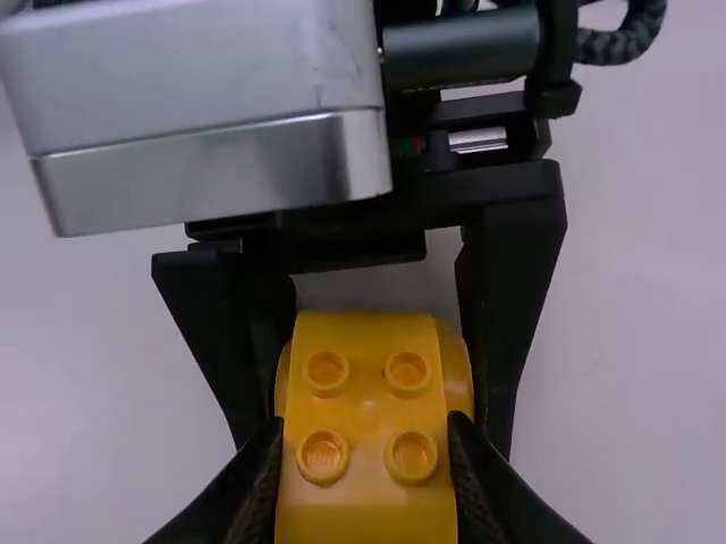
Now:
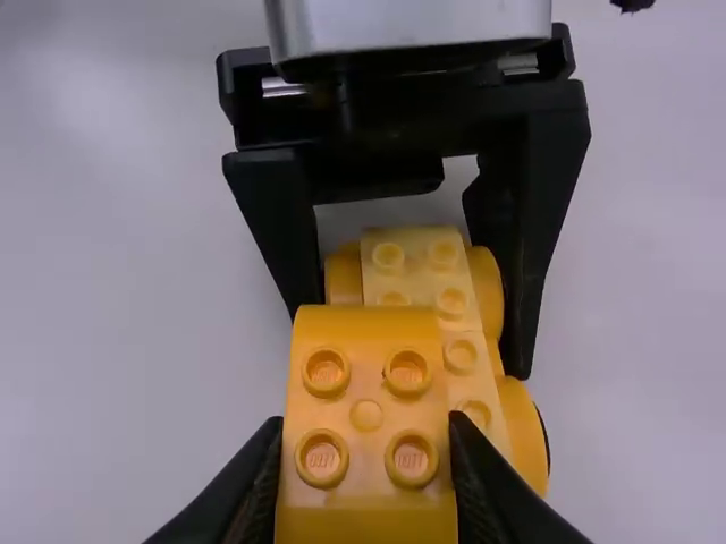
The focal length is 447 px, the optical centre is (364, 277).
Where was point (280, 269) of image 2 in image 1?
moved
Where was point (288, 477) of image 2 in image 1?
moved
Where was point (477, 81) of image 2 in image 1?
moved
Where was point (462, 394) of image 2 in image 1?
hidden
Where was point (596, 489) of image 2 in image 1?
out of view
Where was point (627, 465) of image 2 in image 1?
out of view
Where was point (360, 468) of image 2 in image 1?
moved
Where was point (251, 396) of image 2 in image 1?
hidden
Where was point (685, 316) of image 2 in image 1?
out of view
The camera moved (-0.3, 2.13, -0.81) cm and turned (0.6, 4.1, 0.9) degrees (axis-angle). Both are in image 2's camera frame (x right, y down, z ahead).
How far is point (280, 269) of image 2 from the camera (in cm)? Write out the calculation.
In image 1: it moved, so can't triangulate
Estimated depth ~ 13.1 cm
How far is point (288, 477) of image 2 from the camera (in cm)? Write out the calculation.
In image 1: it moved, so can't triangulate
Estimated depth ~ 8.1 cm
